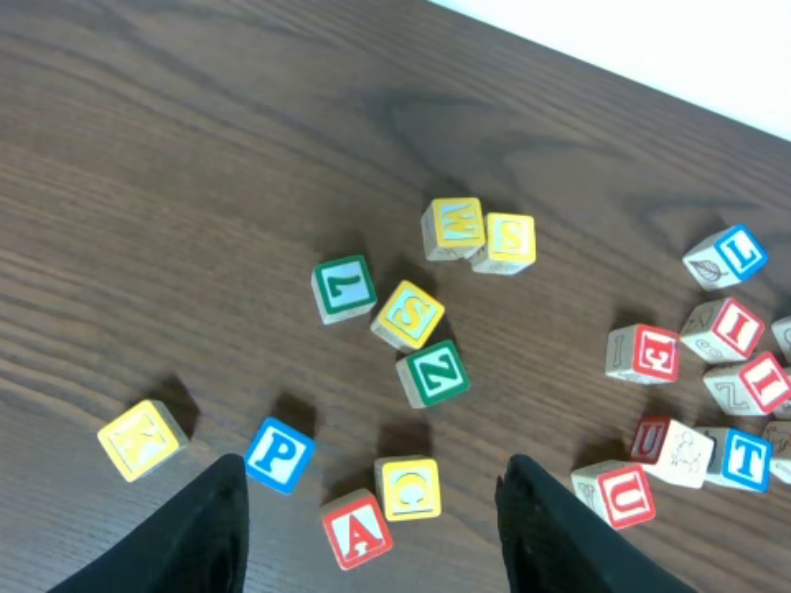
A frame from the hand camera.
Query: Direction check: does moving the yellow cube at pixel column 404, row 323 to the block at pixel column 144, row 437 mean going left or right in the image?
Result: Left
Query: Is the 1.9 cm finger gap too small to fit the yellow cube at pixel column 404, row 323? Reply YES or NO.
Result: YES
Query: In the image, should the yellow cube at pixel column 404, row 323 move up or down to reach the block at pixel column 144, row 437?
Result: Down
